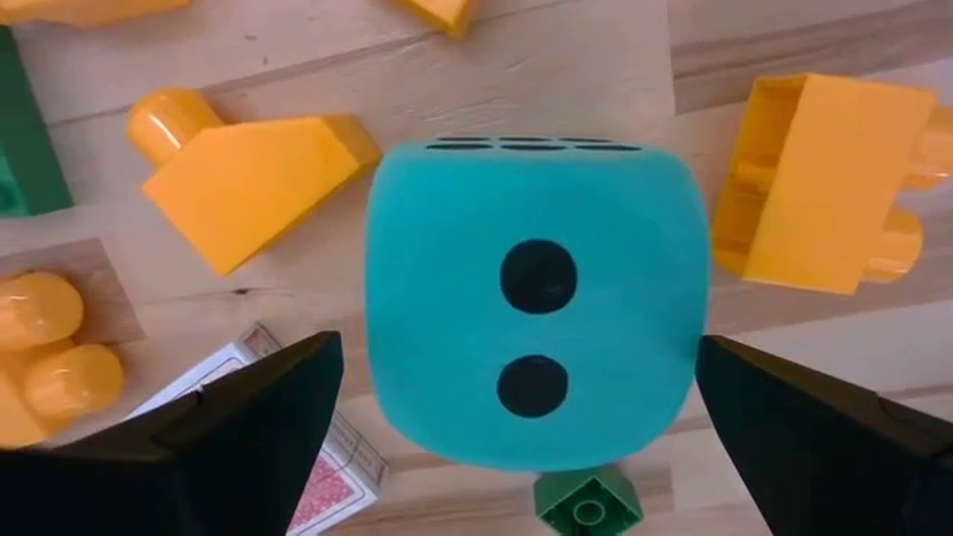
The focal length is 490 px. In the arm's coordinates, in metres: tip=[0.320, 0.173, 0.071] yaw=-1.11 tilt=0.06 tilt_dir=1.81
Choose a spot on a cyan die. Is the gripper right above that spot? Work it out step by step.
Cyan die: at (536, 319)
Going straight down, the gripper lands at: (523, 346)
Error right in the picture: about 0.002 m
Error up in the picture: about 0.007 m
Picture right, in the arm's axes = (cos(yaw), sin(yaw)) = (cos(-1.11), sin(-1.11)) = (0.445, -0.896)
Picture up, in the arm's axes = (-sin(yaw), cos(yaw)) = (0.896, 0.445)
Move = error right * picture right + error up * picture up = 0.002 * (0.445, -0.896) + 0.007 * (0.896, 0.445) = (0.007, 0.001) m
Target = tip + move = (0.320, 0.173) + (0.007, 0.001) = (0.327, 0.174) m
Distance to move = sqrt(0.007^2 + 0.001^2) = 0.007 m
Lined up (within 0.02 m)? 0.007 < 0.02, so yes
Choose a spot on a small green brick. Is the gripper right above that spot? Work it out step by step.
Small green brick: at (588, 503)
Going straight down, the gripper lands at: (523, 346)
Error right in the picture: about 0.033 m
Error up in the picture: about -0.108 m
Picture right, in the arm's axes = (cos(yaw), sin(yaw)) = (cos(-1.11), sin(-1.11)) = (0.445, -0.896)
Picture up, in the arm's axes = (-sin(yaw), cos(yaw)) = (0.896, 0.445)
Move = error right * picture right + error up * picture up = 0.033 * (0.445, -0.896) + (-0.108) * (0.896, 0.445) = (-0.082, -0.078) m
Target = tip + move = (0.320, 0.173) + (-0.082, -0.078) = (0.238, 0.095) m
Distance to move = sqrt((-0.082)^2 + (-0.078)^2) = 0.113 m
Lined up (within 0.02 m)? 0.113 >= 0.02, so no
